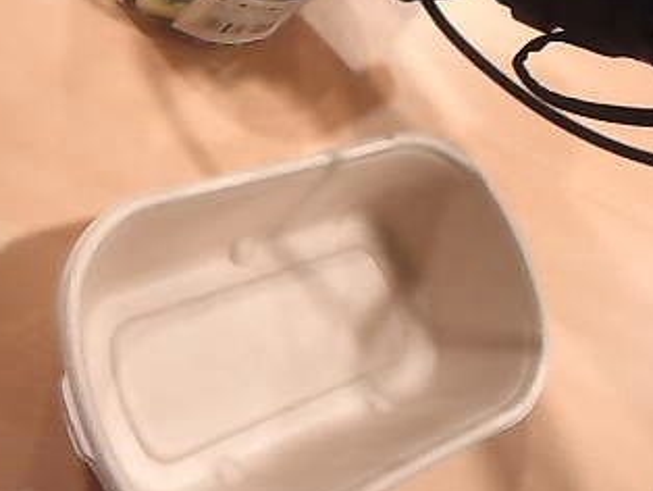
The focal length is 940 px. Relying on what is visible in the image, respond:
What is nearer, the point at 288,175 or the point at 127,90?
the point at 288,175

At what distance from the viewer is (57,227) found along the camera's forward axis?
327 mm

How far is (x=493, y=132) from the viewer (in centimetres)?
45.6

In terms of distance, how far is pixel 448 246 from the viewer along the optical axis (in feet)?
1.268

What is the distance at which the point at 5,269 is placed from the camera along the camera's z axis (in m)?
0.314

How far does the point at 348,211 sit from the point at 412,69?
94 mm

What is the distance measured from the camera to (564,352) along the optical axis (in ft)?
1.449

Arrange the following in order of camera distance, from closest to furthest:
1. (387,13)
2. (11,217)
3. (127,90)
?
(11,217) < (127,90) < (387,13)

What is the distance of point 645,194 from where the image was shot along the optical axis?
1.659 ft

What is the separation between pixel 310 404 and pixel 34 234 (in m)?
0.119

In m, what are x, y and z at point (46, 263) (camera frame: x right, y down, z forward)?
(-0.095, 0.006, 0.322)

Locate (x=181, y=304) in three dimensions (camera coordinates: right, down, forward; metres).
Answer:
(-0.052, 0.021, 0.342)

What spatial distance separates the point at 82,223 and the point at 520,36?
0.263 meters

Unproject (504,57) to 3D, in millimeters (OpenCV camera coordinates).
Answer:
(91, -96, 476)

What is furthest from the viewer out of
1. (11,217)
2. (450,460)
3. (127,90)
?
(450,460)

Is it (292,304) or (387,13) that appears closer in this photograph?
(292,304)

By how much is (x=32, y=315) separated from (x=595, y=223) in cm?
28.6

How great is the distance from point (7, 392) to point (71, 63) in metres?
0.121

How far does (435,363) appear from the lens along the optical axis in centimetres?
38.8

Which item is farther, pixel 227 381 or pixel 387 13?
pixel 387 13

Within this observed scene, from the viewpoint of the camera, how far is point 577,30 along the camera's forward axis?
33.0 cm

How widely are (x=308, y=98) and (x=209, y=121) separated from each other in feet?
0.167

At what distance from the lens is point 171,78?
36.7cm
